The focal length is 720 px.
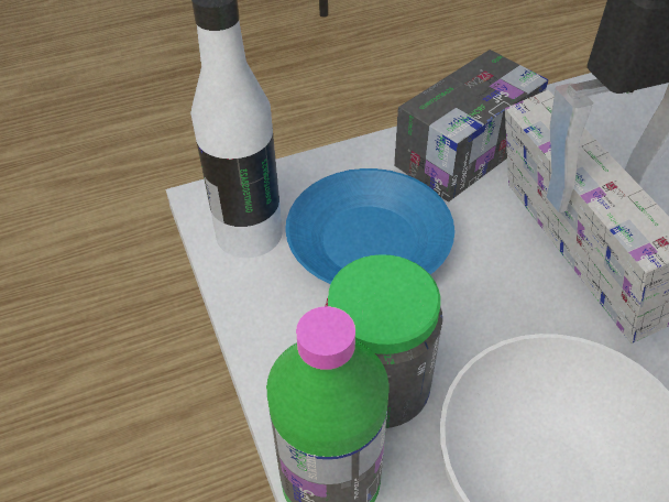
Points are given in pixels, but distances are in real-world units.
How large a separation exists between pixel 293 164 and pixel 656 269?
1.202ft

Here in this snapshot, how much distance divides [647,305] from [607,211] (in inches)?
2.69

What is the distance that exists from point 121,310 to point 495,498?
1.177 metres

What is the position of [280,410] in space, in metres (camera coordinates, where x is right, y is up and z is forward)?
(-0.029, -0.086, 0.388)

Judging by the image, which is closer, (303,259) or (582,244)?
(582,244)

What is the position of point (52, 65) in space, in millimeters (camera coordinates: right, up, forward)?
(-826, 542, 2105)

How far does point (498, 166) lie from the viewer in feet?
2.305

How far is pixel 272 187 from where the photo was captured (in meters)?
0.588

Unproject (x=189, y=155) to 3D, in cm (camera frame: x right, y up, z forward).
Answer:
(-37.0, 24.3, 183.7)

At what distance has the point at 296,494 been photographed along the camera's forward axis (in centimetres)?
45.1

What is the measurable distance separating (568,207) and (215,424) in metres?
0.973

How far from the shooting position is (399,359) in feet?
1.477

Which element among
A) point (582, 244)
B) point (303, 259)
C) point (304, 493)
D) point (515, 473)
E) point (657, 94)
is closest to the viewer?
point (304, 493)

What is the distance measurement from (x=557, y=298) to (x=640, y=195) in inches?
5.37

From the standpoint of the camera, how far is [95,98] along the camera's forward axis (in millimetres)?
1998

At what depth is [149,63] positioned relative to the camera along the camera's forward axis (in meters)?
2.106

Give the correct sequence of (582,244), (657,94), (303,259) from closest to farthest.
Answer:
(582,244)
(303,259)
(657,94)

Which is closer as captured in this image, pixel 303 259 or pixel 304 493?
pixel 304 493

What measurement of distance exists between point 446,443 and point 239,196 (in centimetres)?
24.9

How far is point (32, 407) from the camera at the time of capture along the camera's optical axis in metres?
1.367

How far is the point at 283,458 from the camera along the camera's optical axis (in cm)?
42.5

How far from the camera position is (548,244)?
25.00 inches
